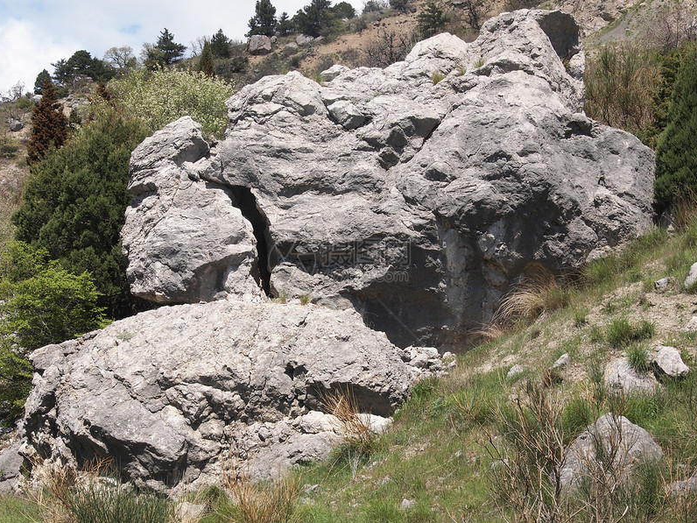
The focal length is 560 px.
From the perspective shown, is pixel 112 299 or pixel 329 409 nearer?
pixel 329 409

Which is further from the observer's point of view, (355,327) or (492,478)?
(355,327)

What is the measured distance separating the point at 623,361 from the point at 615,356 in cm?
30

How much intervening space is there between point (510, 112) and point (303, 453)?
6.39 m

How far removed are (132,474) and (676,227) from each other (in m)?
8.69

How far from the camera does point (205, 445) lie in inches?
278

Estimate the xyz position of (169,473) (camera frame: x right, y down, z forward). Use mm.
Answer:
(-2216, 2622, 6864)

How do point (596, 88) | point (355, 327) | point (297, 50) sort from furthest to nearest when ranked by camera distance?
point (297, 50), point (596, 88), point (355, 327)

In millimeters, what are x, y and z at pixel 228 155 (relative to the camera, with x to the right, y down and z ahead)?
(-2100, -1861, 9757)

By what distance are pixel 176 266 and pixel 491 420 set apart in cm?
550

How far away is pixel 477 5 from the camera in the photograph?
41.2 metres

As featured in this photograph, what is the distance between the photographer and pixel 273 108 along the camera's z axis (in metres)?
10.2

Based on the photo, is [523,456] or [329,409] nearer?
[523,456]

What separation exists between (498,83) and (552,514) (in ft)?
26.8

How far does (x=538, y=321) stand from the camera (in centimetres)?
862

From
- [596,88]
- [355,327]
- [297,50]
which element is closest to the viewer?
[355,327]

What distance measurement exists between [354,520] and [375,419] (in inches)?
79.1

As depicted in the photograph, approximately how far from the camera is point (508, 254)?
353 inches

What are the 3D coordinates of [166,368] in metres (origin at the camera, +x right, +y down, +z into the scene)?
(-2.42, 1.42, 7.39)

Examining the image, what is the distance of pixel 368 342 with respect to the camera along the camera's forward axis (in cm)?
787

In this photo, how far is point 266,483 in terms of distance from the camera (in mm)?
6357

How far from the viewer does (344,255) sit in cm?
923

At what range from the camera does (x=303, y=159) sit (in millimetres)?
9832
